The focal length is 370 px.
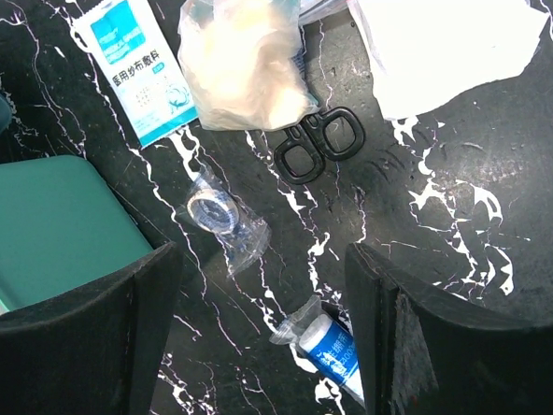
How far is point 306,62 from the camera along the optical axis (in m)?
0.236

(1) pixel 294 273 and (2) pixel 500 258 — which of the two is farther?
(1) pixel 294 273

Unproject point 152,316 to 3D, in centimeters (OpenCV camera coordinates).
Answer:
(-3.8, 3.3, 11.2)

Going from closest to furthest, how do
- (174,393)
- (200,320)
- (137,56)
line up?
(137,56), (200,320), (174,393)

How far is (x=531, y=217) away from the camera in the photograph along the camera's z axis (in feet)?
0.743

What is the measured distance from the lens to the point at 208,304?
30.9 cm

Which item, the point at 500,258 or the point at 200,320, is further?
the point at 200,320

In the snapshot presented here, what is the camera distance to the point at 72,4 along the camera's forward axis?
267 mm

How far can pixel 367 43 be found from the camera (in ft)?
0.707

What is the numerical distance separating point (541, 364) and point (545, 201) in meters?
0.222

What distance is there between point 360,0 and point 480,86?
0.286ft

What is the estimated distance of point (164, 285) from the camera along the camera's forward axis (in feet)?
0.408

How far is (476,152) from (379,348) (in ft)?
0.568

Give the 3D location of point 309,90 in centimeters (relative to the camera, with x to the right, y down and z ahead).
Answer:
(2.2, -7.7, 24.1)

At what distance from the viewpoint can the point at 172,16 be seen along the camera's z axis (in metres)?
0.250

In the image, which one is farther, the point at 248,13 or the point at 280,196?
the point at 280,196

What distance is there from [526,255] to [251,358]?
22.3 centimetres

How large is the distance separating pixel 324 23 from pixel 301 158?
8.6 centimetres

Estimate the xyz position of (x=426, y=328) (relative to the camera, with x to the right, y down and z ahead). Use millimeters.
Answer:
(29, 24, 71)

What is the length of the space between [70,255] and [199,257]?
9.5 cm

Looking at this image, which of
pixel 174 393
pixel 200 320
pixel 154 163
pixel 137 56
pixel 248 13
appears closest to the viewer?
pixel 248 13

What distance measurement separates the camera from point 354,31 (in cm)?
22.4

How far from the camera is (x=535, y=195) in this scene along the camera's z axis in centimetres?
22.3
